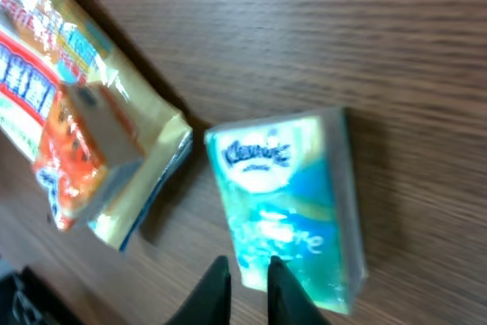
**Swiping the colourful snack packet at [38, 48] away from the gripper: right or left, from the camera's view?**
left

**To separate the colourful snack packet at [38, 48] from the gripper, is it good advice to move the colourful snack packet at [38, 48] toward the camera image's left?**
yes

